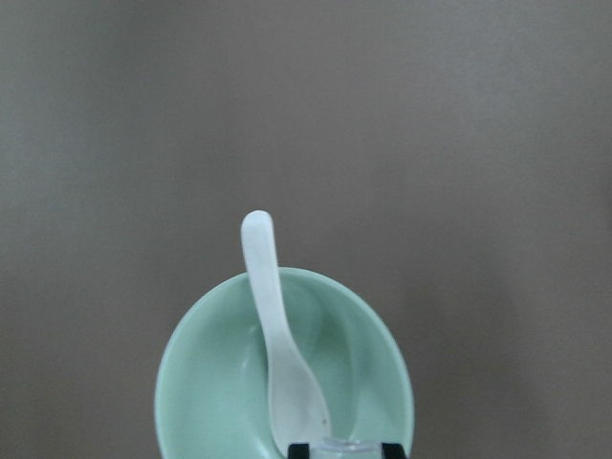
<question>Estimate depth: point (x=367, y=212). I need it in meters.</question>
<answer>Roughly 0.289 m from the viewpoint.</answer>
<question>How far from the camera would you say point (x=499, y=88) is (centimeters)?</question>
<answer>Estimated at 28.6 cm.</answer>
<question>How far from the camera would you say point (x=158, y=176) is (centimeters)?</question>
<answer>About 33.9 cm.</answer>
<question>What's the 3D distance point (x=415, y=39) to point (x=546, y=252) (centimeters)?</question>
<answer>Estimated: 16.8 cm.</answer>
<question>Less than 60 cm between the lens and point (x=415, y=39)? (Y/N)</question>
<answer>Y</answer>
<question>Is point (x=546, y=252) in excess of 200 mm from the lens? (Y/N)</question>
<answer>Y</answer>
